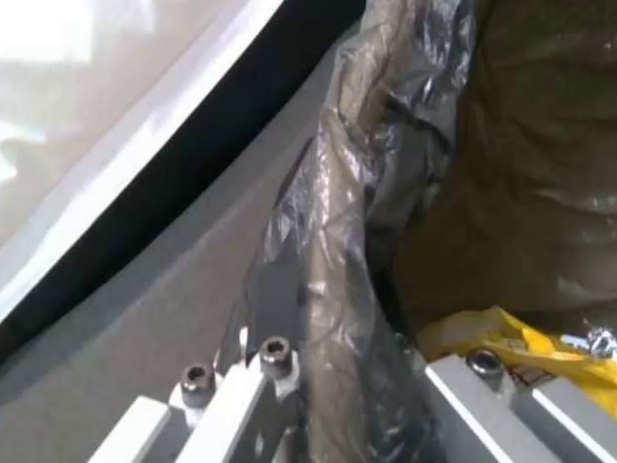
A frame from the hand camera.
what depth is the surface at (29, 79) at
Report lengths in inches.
about 8.8 in

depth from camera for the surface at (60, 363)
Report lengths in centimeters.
about 33.2 cm

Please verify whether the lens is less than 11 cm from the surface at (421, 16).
no

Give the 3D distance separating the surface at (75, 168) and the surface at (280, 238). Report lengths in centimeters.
about 20.5 cm

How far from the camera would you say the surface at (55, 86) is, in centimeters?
about 23.7 cm

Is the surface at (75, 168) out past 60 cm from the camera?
no

